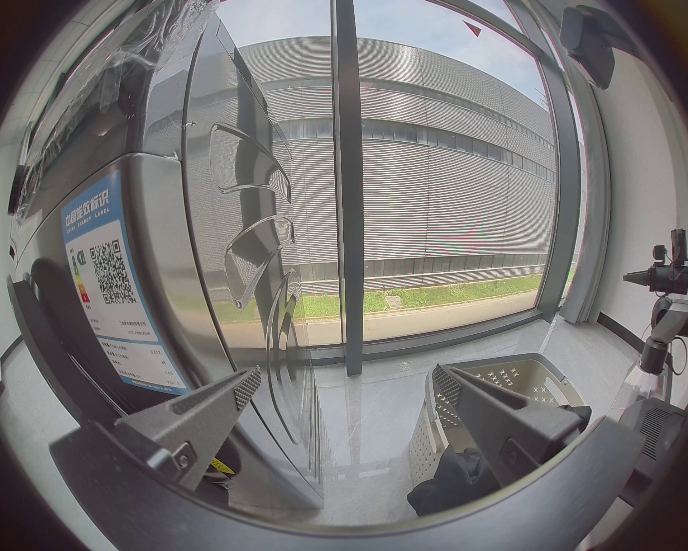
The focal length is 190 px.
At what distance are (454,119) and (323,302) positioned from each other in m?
0.992

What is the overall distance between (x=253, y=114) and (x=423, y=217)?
0.725 m

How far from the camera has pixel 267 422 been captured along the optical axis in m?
0.135

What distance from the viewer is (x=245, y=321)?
0.131 m

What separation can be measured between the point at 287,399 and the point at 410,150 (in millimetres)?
840

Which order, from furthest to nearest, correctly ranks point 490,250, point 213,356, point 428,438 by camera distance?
point 490,250, point 428,438, point 213,356

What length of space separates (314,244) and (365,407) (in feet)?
2.146

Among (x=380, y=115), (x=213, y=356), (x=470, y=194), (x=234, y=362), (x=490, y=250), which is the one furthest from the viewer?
(x=490, y=250)

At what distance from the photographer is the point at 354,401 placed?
2.103 ft

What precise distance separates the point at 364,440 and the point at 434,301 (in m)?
0.687

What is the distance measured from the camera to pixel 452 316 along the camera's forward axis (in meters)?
0.927

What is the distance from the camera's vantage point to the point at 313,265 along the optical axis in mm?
733

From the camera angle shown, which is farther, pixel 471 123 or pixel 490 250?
pixel 490 250

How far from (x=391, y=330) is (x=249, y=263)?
0.876 m

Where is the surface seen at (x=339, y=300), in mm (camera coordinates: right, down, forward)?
(-16, 104, 768)

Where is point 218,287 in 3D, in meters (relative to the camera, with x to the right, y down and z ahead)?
(-0.074, 0.007, 0.097)

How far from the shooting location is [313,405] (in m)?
0.434

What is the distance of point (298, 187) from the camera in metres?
0.626

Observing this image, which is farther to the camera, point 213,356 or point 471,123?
point 471,123

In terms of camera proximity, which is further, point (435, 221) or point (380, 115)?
point (435, 221)

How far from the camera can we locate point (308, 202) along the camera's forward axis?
64.7 cm

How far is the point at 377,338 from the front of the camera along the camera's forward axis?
3.013ft

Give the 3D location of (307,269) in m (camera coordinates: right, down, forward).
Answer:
(-0.145, -0.021, 0.740)
